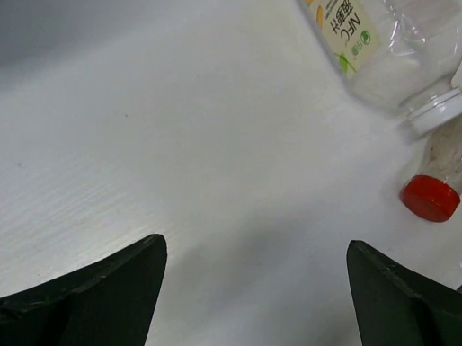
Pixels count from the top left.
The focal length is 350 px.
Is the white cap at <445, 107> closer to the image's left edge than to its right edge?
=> no
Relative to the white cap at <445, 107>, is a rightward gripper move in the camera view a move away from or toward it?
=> toward
